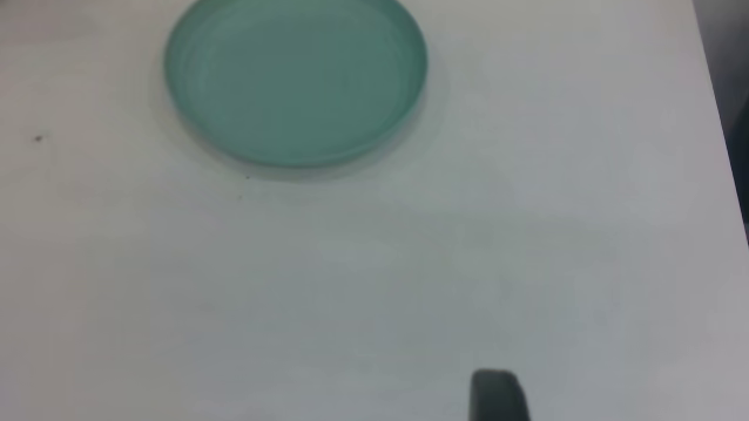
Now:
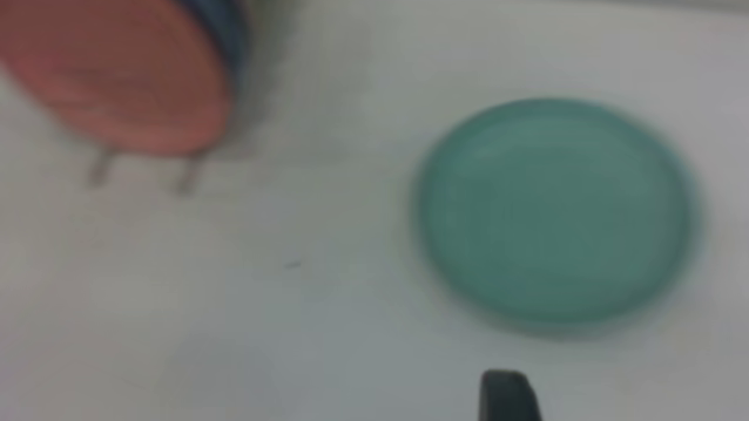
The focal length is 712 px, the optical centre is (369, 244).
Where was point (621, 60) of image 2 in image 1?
out of view
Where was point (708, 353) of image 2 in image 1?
[433, 181]
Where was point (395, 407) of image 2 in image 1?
[159, 258]
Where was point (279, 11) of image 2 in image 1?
out of view
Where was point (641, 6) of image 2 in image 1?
out of view
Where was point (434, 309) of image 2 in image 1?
[192, 169]
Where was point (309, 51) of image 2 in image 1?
out of view
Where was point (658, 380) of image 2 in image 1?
[394, 206]
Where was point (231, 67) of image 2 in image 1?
out of view
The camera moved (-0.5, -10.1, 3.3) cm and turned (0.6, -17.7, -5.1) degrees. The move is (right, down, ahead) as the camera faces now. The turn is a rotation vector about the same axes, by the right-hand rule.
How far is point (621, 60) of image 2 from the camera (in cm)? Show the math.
Same point in image 1: out of view, so can't triangulate
Depth: about 60.2 cm
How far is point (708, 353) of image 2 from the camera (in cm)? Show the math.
Same point in image 1: (433, 181)
Lens distortion: small
Without the rotation = (433, 181) rotated by (-0.6, 17.7, 5.1) degrees = (674, 201)
Parallax in y = 201 - 353 = -152 px
Pixels from centre = 201 - 244 = -43 px
Depth = (focal length * move down - pixels from centre * move ahead) / parallax = (712 * (-10.1) - (-43) * 3.3) / (-152) = (-7191.2 - (-141.9)) / (-152) = -7049.3 / (-152) = 46.4 cm
